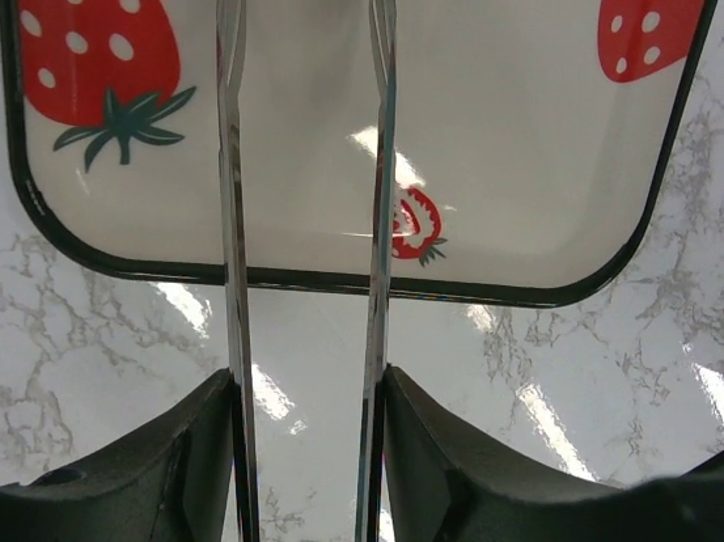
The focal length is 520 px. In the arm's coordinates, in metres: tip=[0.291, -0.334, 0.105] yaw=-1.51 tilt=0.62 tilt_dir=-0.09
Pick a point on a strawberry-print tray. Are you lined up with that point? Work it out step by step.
Strawberry-print tray: at (538, 105)
Spot straight below the gripper: (288, 303)
Offset right in the image ≈ 0.108 m
Offset up in the image ≈ 0.087 m
Image right, in the arm's axes = (cos(yaw), sin(yaw)) = (cos(-1.51), sin(-1.51)) = (0.061, -0.998)
Image up, in the arm's axes = (-sin(yaw), cos(yaw)) = (0.998, 0.061)
Move = offset right · image right + offset up · image up = 0.108 · (0.061, -0.998) + 0.087 · (0.998, 0.061) = (0.093, -0.102) m
Goal = tip + move = (0.291, -0.334) + (0.093, -0.102) = (0.384, -0.436) m
Length of the move = √(0.093² + (-0.102)²) = 0.138 m
Lined up (within 0.02 m)? 0.138 ≥ 0.02, so no
